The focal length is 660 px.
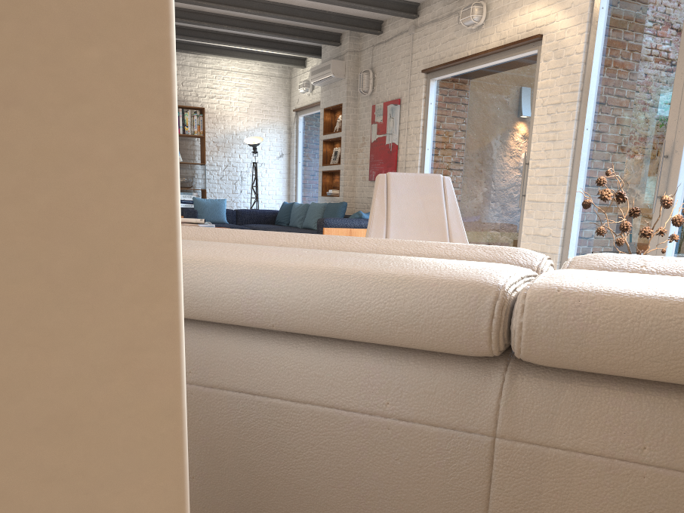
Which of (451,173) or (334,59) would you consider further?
(334,59)

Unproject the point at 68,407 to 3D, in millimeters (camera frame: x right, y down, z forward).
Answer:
(-174, 95, 412)

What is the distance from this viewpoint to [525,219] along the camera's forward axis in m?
6.35

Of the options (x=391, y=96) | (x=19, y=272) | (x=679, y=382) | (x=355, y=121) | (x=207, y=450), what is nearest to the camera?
(x=19, y=272)

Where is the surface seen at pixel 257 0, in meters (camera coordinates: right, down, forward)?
(-0.97, -2.89, 8.38)

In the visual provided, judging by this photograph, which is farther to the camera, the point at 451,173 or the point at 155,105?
the point at 451,173

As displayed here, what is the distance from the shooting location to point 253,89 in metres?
11.9

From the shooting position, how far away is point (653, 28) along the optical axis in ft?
17.3

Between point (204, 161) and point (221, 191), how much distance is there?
2.31 ft

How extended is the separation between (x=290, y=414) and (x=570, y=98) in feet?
18.5

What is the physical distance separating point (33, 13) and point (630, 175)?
5.57 m

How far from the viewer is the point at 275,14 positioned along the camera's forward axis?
27.8 ft

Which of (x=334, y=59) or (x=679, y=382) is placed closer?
(x=679, y=382)

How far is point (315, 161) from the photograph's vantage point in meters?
11.4

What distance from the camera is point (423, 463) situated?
77cm

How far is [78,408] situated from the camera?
1.36 feet

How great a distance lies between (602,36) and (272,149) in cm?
720

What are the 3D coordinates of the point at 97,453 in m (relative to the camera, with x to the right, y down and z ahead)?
(-0.16, 0.13, 0.42)

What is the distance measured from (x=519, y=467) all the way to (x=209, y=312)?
1.48 feet

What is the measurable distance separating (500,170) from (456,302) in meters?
6.39

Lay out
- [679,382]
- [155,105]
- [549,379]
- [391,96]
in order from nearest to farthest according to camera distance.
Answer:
[155,105] < [679,382] < [549,379] < [391,96]

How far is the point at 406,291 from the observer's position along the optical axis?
77cm

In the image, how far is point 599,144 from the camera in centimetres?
570
